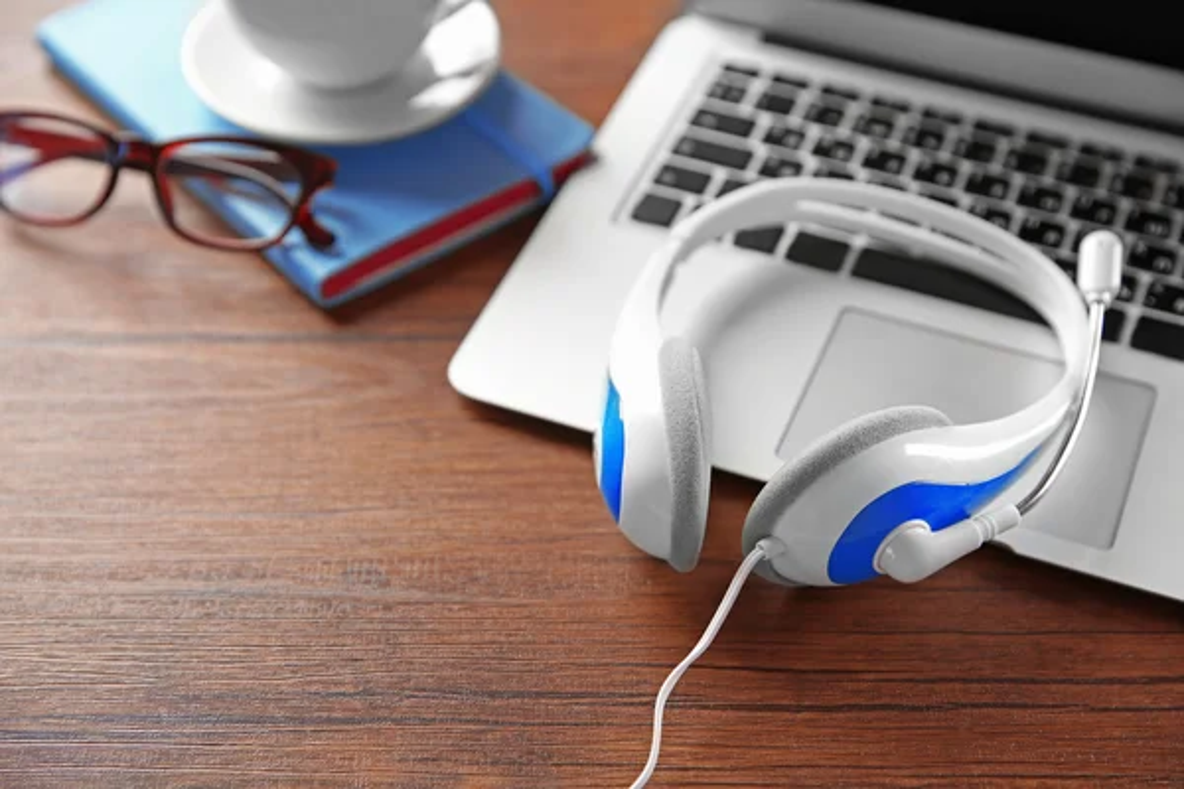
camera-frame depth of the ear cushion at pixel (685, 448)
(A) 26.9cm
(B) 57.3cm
(B)
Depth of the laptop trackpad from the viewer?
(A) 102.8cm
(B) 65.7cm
(B)
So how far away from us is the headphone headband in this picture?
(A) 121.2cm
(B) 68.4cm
(B)
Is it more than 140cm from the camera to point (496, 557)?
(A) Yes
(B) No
(B)
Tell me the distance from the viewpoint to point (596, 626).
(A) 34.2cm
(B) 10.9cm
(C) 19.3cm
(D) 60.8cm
(D)
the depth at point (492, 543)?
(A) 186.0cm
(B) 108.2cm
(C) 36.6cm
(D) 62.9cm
(D)
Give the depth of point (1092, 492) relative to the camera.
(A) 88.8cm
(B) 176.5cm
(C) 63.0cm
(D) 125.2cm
(C)
